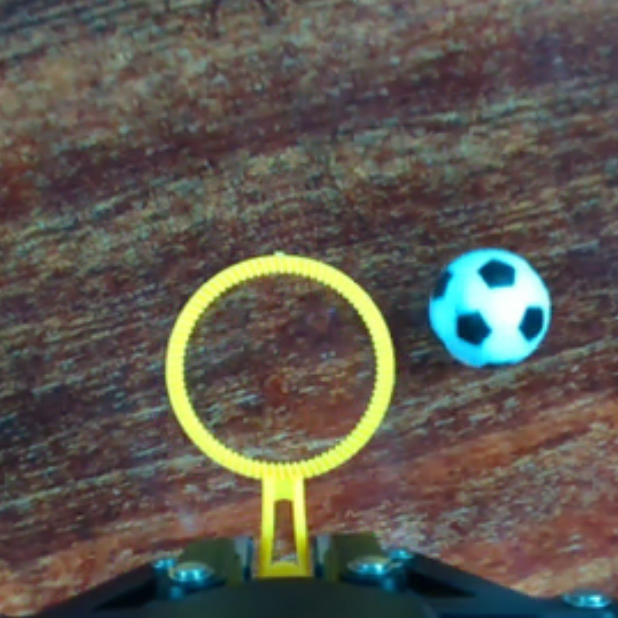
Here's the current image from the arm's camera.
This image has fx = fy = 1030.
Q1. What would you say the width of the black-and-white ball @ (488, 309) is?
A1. approx. 3 centimetres

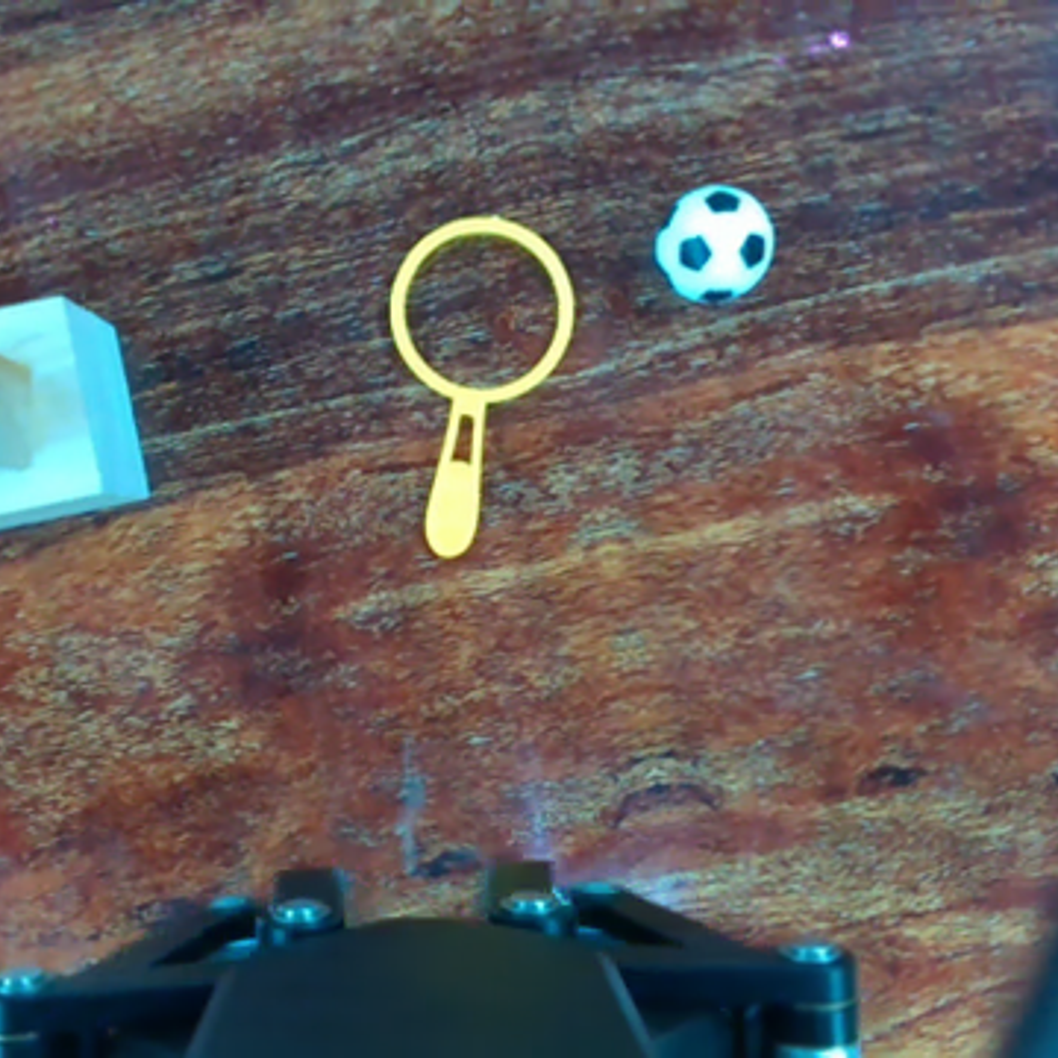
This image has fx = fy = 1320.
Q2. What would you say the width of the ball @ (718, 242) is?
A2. approx. 3 centimetres

